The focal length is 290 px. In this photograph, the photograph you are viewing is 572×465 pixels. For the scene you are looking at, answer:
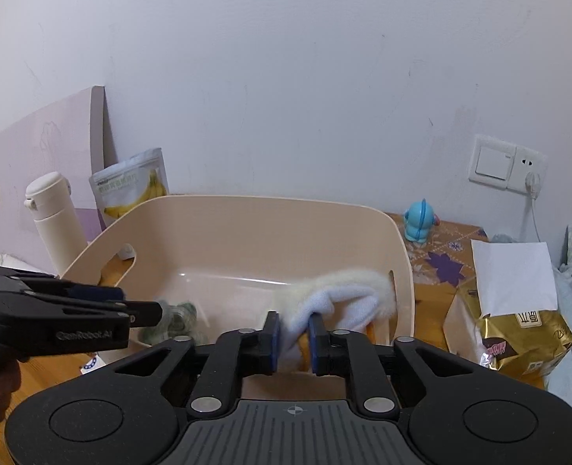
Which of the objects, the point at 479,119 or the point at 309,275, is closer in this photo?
the point at 309,275

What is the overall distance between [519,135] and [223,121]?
0.562m

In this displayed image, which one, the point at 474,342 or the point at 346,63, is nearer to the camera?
the point at 474,342

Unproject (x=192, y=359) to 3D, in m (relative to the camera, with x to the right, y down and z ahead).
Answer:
(-0.029, 0.039, 0.082)

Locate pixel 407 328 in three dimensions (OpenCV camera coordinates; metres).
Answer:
(0.069, 0.053, 0.151)

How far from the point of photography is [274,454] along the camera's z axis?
0.134 feet

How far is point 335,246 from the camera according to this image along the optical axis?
329mm

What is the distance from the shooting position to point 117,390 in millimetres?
54

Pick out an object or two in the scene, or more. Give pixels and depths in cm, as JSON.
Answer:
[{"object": "gold packet", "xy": [525, 337], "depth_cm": 19.5}, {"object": "fluffy white sock", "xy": [344, 293], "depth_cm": 13.3}, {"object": "blue toy", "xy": [417, 223], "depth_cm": 43.0}]

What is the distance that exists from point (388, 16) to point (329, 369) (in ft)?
1.666

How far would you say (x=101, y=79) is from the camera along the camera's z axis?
1.743ft

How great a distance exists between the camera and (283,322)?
127 mm

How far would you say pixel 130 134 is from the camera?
1.945 feet

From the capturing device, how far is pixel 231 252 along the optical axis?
36.5 cm

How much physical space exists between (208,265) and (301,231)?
0.140m

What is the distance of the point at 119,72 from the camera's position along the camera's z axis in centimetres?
51.6

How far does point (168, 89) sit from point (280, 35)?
251mm

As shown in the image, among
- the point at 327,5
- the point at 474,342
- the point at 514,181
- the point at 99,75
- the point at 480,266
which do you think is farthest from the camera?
the point at 99,75
